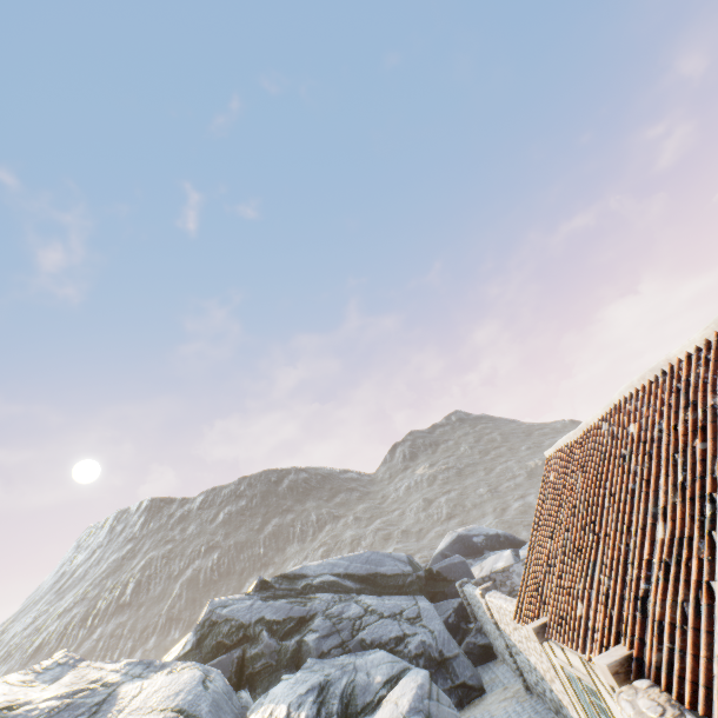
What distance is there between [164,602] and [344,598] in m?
73.6

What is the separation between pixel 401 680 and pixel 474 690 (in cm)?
548

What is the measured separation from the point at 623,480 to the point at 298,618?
16.5 m

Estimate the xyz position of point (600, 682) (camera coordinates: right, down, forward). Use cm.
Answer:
(350, 472, 541)

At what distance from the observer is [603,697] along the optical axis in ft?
18.4

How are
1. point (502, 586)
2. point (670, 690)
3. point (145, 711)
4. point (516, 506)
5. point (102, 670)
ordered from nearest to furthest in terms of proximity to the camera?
point (670, 690) → point (145, 711) → point (102, 670) → point (502, 586) → point (516, 506)

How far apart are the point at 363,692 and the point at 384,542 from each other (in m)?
57.3

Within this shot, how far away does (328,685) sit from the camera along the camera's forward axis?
37.4 feet

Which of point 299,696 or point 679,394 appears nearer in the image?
point 679,394

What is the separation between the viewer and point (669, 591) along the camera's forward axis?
4.13m

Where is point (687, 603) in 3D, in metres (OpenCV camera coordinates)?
(3.38, 2.53, 3.87)

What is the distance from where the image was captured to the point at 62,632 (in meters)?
70.8

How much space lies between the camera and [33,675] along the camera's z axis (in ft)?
41.4

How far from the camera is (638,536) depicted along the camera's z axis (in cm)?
503

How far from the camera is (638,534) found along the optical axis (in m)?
5.05

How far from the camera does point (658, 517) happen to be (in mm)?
4857

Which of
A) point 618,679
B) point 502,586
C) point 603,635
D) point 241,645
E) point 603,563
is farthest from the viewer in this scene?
point 502,586

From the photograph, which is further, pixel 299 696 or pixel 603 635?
pixel 299 696

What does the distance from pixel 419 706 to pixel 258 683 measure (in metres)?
9.87

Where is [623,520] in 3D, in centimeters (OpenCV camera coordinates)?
(391, 243, 560)

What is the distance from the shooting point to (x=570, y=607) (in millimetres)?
6265

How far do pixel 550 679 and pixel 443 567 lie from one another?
12707 millimetres

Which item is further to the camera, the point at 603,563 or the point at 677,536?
the point at 603,563
